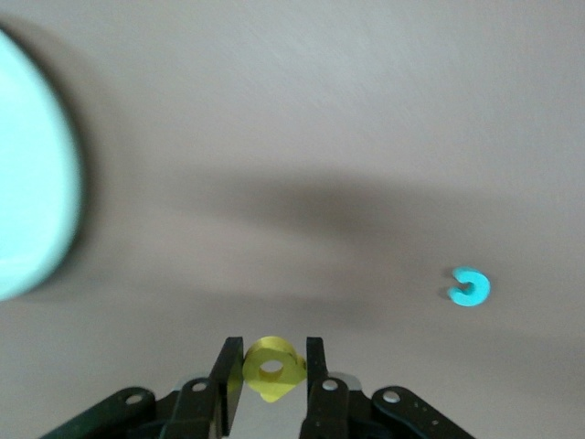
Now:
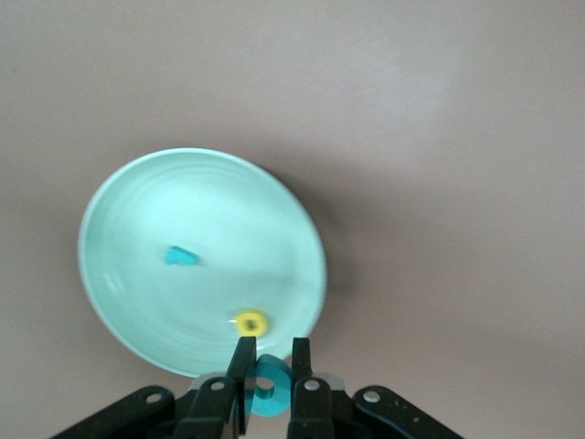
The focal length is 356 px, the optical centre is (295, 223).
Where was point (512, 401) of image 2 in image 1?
[376, 305]
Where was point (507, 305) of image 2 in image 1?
[334, 163]
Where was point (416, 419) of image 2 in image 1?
on the gripper
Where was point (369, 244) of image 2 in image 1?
[136, 101]
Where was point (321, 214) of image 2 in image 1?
[67, 68]
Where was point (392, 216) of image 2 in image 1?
[153, 55]
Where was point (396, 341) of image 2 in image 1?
[206, 236]
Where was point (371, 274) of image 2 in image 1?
[150, 144]
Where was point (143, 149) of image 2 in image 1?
out of view
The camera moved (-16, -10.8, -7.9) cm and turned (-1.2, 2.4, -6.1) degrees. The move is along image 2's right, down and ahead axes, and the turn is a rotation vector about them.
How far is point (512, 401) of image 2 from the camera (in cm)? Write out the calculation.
In image 1: (376, 305)
Lens distortion: small
Corrected for the turn = (376, 305) rotated by (1.2, -2.4, 6.1) degrees = (352, 304)
Parallax in x = 352 − 512 = -160 px
Pixels from centre = 352 − 295 = 57 px
Depth = (focal length × move right − pixels from centre × move ahead) / parallax = (356 × (-16) − 57 × (-7.9)) / (-160) = (-5696 − (-450.3)) / (-160) = -5245.7 / (-160) = 32.8 cm
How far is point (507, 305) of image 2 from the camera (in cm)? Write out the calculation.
In image 1: (334, 163)
Lens distortion: small
Corrected for the turn = (334, 163) rotated by (1.2, -2.4, 6.1) degrees = (326, 159)
Parallax in x = 326 − 507 = -181 px
Pixels from centre = 326 − 295 = 31 px
Depth = (focal length × move right − pixels from centre × move ahead) / parallax = (356 × (-16) − 31 × (-7.9)) / (-181) = (-5696 − (-244.9)) / (-181) = -5451.1 / (-181) = 30.1 cm
